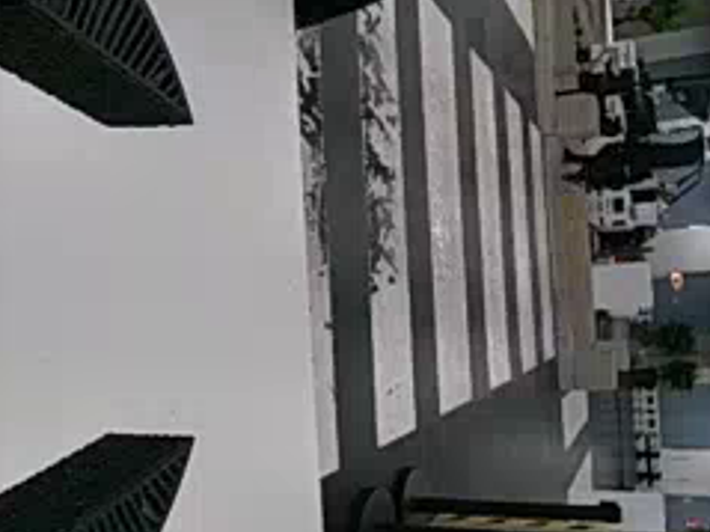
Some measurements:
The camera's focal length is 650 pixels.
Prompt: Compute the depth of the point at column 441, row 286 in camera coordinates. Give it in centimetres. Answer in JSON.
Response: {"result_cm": 338.2}

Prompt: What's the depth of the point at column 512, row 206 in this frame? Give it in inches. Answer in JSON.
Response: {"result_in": 196.9}

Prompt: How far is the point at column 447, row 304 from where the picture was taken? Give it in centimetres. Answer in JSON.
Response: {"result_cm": 346.1}

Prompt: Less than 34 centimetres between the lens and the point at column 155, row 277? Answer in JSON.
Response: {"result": false}

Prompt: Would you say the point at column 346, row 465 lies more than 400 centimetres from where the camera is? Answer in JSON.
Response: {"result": false}

